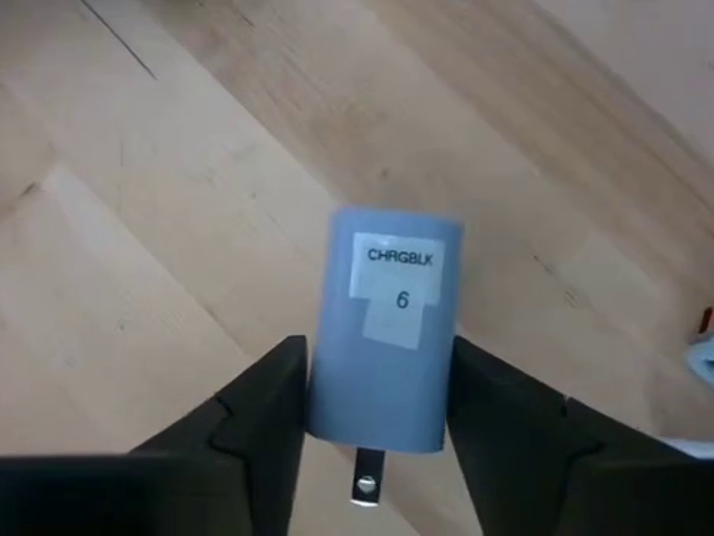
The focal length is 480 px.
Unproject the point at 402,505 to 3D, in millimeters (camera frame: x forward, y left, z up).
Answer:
(125, -12, -62)

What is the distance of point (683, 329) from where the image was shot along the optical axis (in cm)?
13.0

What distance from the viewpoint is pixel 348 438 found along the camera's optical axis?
3.47 inches

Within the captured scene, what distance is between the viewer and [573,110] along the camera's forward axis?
13.3 cm

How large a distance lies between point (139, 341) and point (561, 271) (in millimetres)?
114

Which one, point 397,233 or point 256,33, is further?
point 256,33

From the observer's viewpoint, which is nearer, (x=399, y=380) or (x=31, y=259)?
(x=399, y=380)

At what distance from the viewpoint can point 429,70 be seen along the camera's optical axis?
0.434 feet

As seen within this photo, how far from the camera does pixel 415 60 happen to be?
132 mm

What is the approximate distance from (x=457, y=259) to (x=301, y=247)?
0.049m

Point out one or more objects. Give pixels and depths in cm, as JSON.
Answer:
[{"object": "wooden desk", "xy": [76, 224], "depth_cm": 12.7}, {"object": "small white plastic charger block", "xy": [383, 328], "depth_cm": 9.0}]

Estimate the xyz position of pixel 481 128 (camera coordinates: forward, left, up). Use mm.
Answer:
(132, -33, 37)

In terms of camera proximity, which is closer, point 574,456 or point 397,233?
point 574,456

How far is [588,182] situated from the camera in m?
0.132

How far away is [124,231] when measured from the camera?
5.01 inches

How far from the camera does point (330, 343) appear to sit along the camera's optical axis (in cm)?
9.1

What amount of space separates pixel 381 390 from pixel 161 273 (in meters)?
0.072

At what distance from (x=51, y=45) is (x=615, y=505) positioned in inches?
6.43
